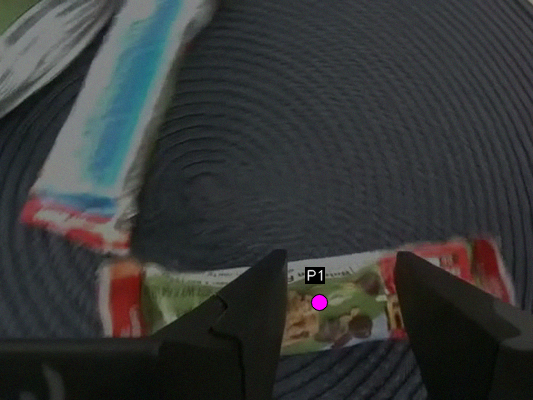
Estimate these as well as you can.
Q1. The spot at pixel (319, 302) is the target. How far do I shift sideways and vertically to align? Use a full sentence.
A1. The end effector points straight at the spot at pixel (319, 302) after shifting 0.8 cm left and 1.3 cm down.

